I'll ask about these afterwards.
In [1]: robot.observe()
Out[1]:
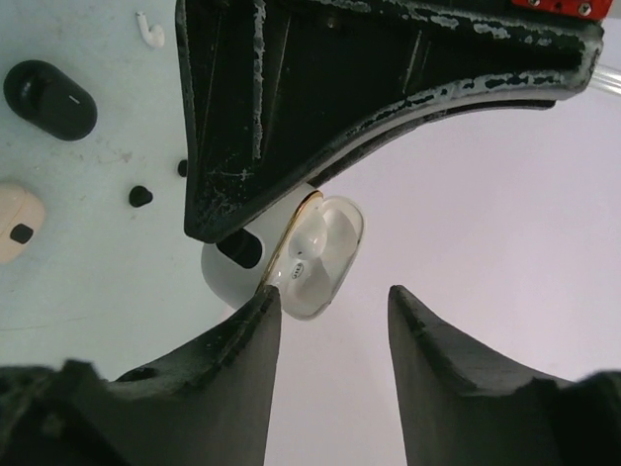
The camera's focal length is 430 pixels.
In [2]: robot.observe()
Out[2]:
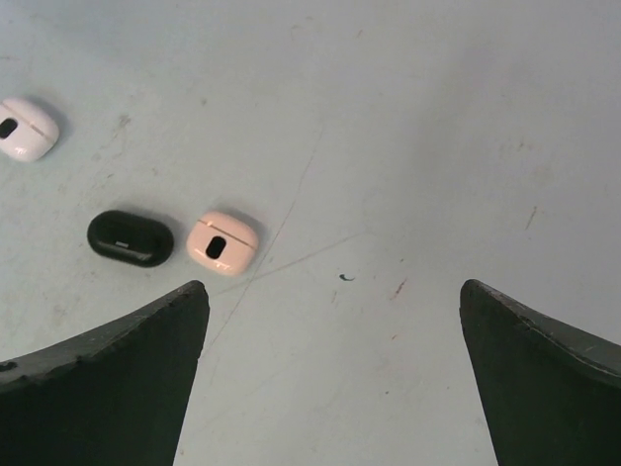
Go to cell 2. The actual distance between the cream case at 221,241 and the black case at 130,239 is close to 3 inches.
